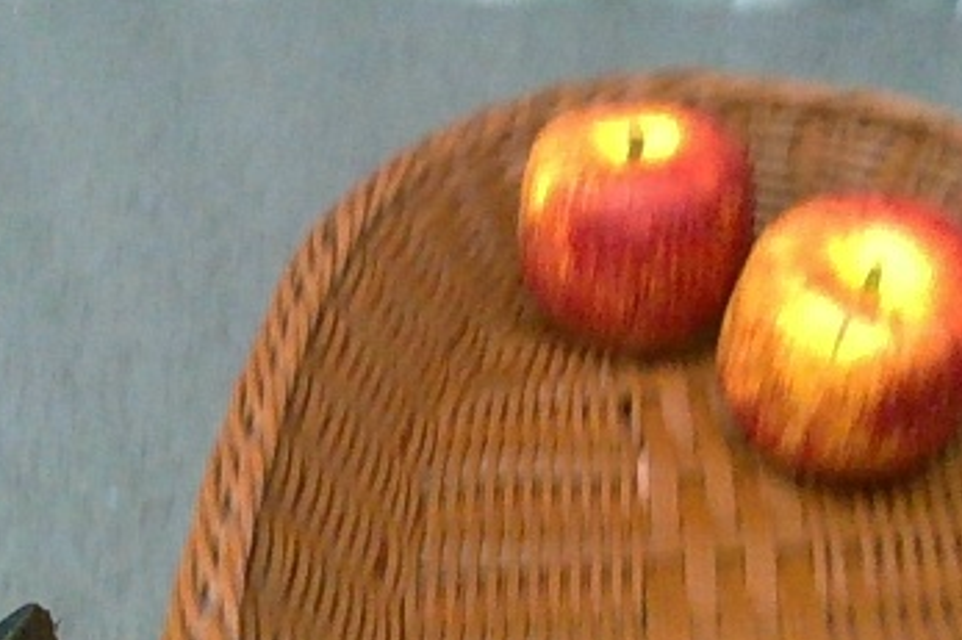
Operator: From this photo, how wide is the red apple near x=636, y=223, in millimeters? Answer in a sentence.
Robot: Edge to edge, the red apple near x=636, y=223 spans 64 millimeters.
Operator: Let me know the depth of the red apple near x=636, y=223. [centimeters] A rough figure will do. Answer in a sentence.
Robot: From the lens, the red apple near x=636, y=223 is about 29 centimeters away.
